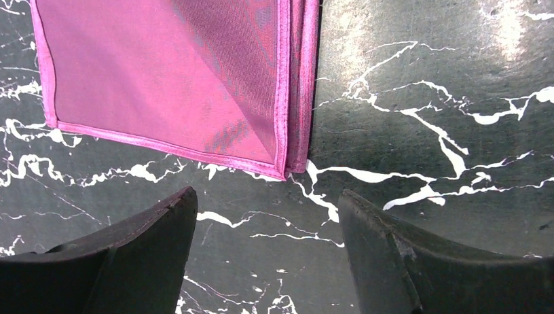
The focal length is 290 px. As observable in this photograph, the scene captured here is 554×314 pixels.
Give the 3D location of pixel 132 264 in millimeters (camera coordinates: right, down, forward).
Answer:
(-40, 30, 80)

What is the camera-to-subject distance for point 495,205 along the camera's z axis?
0.142 m

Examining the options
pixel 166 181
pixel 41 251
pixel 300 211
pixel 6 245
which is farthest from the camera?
pixel 6 245

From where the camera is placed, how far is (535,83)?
12.5 centimetres

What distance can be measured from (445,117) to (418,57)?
0.032m

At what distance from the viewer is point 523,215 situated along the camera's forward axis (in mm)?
138

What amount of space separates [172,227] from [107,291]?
4.3 cm

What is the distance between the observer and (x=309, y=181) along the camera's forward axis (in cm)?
17.7

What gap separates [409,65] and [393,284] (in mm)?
104

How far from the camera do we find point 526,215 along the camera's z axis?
0.138m

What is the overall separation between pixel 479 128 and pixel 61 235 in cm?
38.1

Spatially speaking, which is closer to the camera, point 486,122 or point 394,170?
point 486,122

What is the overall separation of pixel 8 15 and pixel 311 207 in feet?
1.034

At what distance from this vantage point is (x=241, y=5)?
16.3cm

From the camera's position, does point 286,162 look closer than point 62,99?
Yes

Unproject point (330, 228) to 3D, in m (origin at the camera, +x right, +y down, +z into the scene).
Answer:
(0.032, 0.043, 0.179)

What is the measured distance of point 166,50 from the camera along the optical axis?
0.194 meters

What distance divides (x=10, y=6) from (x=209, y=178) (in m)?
0.243

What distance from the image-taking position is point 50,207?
0.996 feet

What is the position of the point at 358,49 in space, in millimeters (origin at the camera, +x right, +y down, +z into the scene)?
(41, -54, 150)

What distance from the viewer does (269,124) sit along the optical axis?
6.76 inches

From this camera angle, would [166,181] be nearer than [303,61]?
No

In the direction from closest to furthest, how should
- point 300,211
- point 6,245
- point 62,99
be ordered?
point 300,211 → point 62,99 → point 6,245
